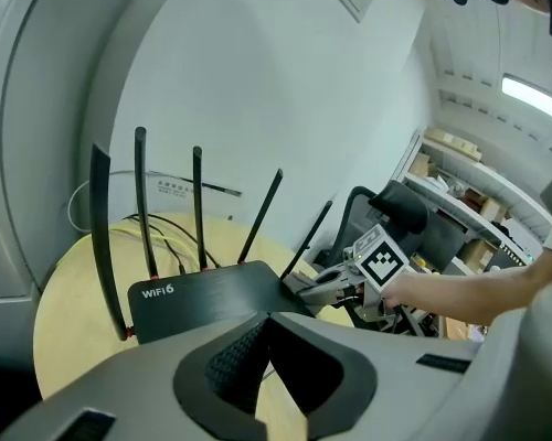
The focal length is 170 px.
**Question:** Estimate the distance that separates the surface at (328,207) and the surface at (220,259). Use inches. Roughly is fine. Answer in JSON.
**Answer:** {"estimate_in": 10}

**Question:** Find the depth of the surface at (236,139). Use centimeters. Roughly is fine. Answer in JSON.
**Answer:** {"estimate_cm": 46}

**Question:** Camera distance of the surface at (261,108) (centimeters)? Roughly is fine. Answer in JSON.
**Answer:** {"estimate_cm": 44}

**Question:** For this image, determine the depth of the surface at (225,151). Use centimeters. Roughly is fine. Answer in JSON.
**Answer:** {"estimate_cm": 46}

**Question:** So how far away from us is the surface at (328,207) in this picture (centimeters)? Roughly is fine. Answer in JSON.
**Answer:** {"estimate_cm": 28}

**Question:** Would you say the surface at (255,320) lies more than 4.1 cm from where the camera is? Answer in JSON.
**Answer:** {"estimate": true}

